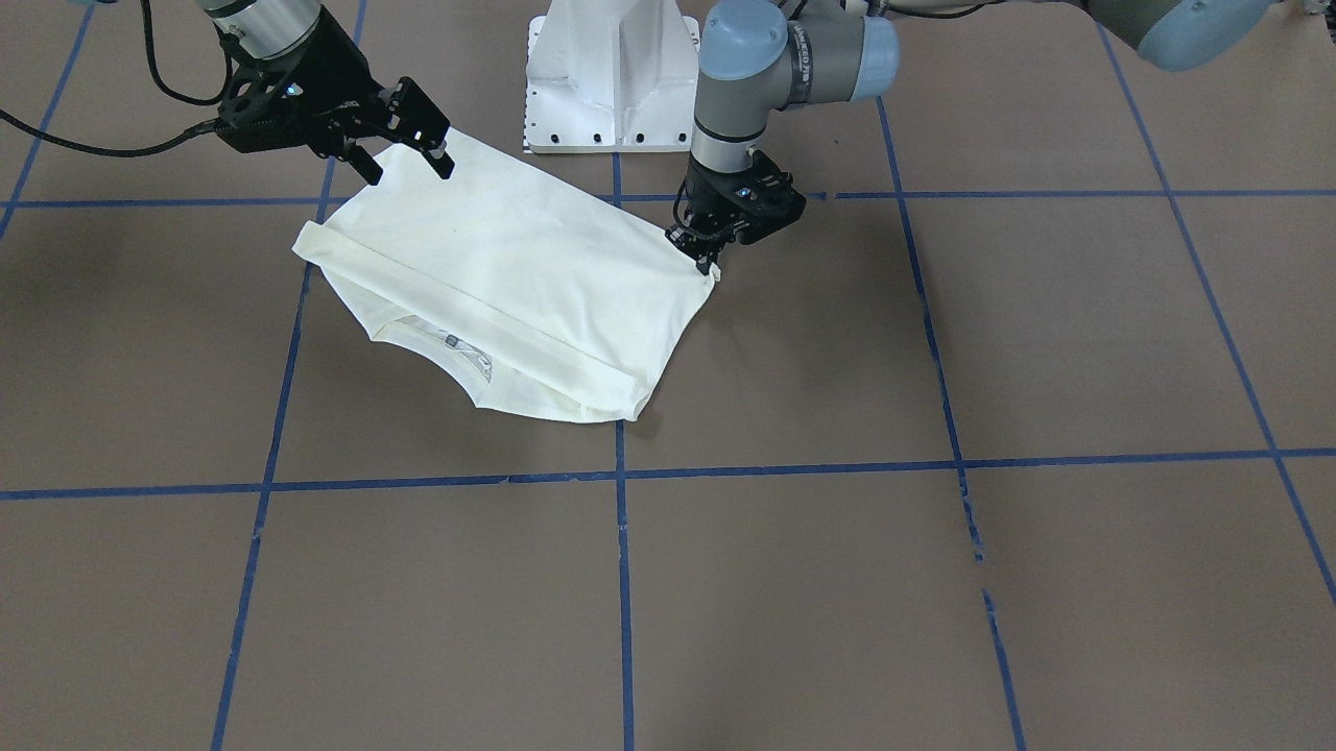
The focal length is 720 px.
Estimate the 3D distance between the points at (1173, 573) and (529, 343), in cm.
79.4
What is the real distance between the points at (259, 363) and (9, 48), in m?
0.692
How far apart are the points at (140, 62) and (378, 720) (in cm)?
101.5
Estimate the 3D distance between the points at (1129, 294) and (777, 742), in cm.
74.4
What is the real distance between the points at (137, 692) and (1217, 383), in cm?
128.6
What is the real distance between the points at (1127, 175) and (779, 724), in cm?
92.6
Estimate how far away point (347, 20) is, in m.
1.118
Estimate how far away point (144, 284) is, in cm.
91.2
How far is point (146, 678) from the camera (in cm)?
72.5
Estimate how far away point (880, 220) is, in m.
1.009
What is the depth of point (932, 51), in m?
1.140
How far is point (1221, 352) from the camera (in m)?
0.939
